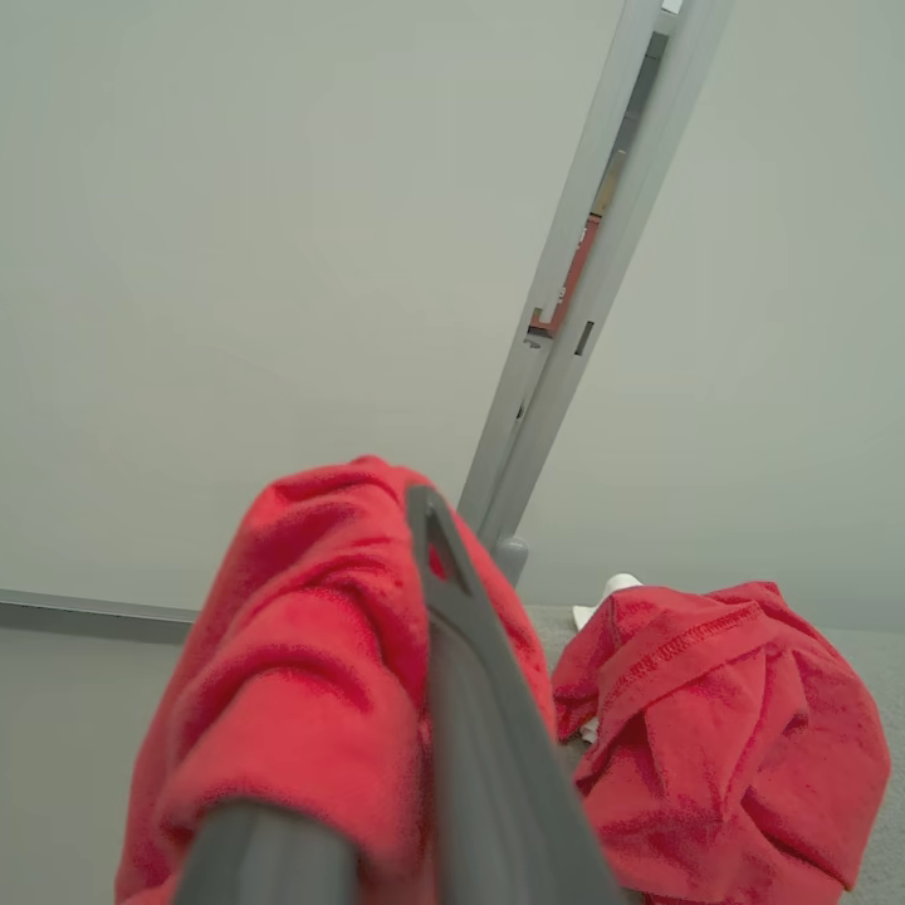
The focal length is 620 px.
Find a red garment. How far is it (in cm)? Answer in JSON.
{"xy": [734, 764], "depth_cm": 21.9}
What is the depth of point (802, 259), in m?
0.579
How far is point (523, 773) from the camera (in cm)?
5.6
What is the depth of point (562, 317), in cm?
60.0
